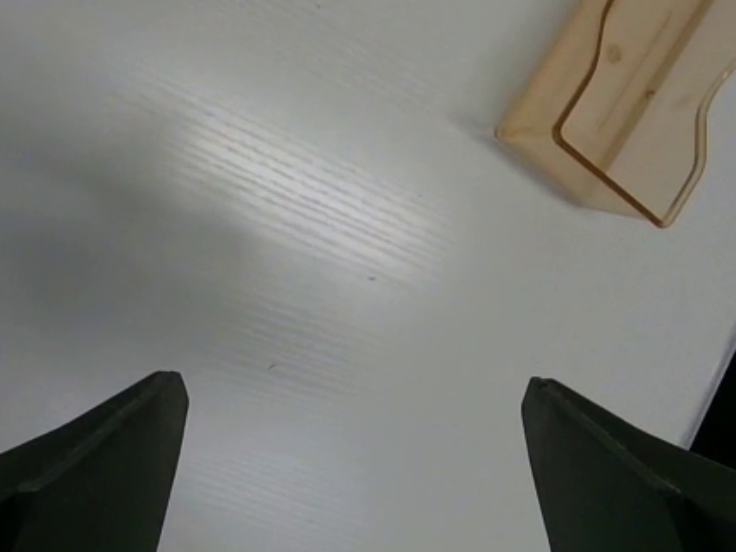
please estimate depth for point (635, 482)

Approx. 8.8 centimeters

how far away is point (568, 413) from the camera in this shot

Approx. 11.8 centimeters

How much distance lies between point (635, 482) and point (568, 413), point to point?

Approx. 3.0 centimeters

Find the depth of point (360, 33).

Approx. 32.3 centimeters

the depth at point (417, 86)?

Approx. 33.6 centimeters

